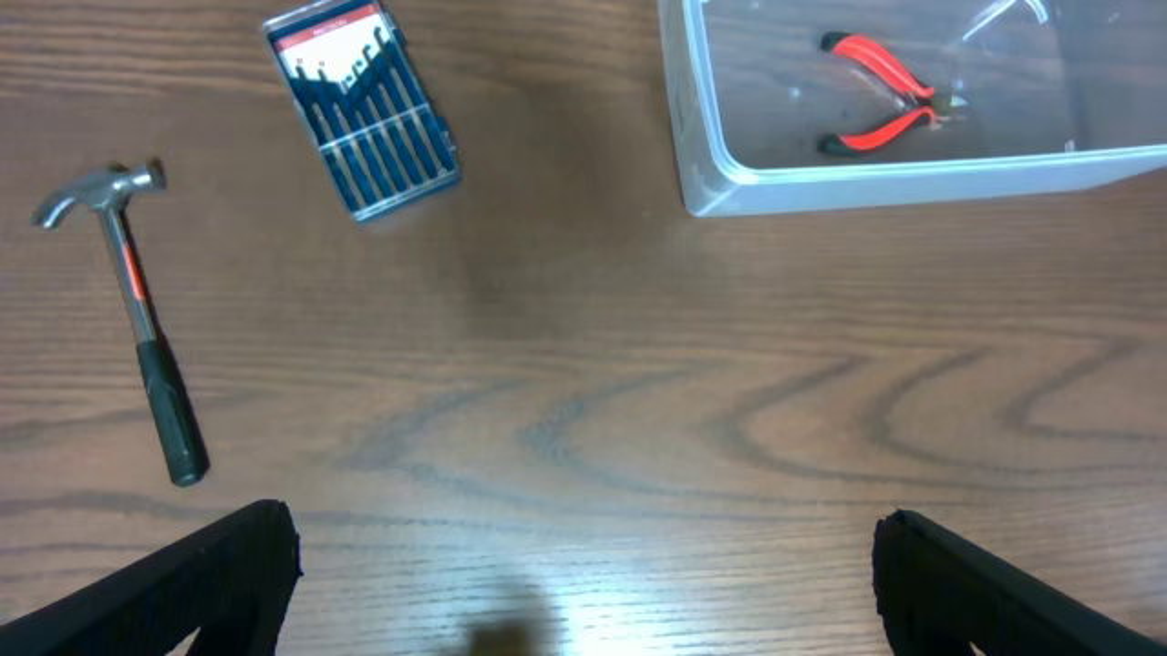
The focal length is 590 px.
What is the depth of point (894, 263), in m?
0.384
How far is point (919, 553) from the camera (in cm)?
8.2
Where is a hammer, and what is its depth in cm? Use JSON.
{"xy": [103, 190], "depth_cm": 33.2}
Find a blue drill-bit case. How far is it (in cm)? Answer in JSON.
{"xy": [378, 130], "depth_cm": 34.8}
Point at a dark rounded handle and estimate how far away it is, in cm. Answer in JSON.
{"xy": [185, 449], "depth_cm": 31.8}
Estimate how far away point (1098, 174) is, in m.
0.334
